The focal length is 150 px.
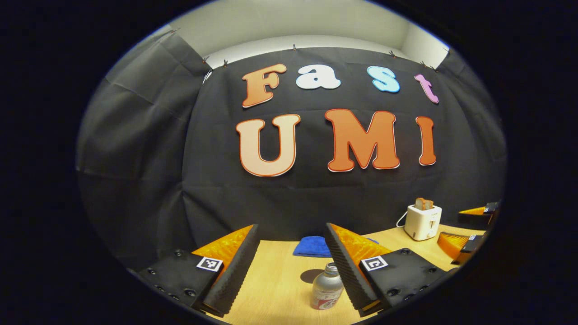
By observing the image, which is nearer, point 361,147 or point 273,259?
point 273,259

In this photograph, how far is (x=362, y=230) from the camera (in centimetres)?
57.5

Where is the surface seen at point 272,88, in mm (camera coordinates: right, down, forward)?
(-89, -461, 668)

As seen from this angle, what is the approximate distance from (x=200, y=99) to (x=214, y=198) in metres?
0.679

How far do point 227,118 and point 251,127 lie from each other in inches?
6.46

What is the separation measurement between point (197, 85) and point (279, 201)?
1015 millimetres

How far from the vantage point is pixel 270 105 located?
0.649m

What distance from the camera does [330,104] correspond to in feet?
1.962

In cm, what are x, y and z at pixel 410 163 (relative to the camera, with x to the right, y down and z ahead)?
(63.8, -0.8, 56.2)

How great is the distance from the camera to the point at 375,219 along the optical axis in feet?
1.876

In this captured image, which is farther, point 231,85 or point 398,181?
point 231,85

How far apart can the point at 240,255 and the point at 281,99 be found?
2.332ft

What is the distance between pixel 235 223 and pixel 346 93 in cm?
90.2

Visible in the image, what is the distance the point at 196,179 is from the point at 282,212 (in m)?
0.468

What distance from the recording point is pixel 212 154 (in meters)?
0.642

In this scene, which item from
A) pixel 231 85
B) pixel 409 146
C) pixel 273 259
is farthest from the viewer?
pixel 231 85

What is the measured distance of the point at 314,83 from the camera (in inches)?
24.66

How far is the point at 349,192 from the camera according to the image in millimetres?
575

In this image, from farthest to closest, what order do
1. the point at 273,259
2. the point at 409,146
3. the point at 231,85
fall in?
the point at 231,85
the point at 409,146
the point at 273,259

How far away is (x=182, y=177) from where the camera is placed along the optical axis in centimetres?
62.7

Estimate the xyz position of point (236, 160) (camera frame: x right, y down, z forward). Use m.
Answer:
(-0.241, -0.023, 0.635)

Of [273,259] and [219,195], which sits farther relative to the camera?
[219,195]

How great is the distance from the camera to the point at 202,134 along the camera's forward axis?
2.151ft
